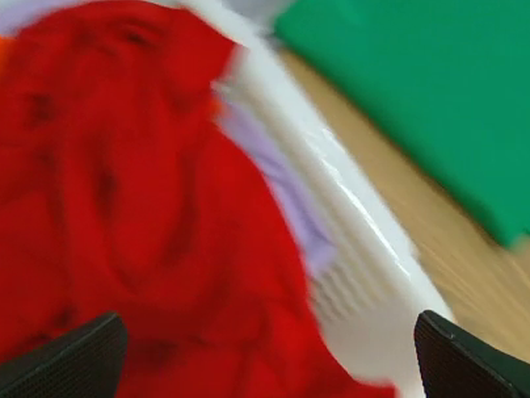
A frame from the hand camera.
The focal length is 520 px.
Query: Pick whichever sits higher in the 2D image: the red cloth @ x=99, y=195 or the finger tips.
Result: The red cloth @ x=99, y=195
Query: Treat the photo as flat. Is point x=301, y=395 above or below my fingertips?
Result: Below
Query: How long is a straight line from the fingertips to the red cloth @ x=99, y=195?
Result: About 0.090 metres
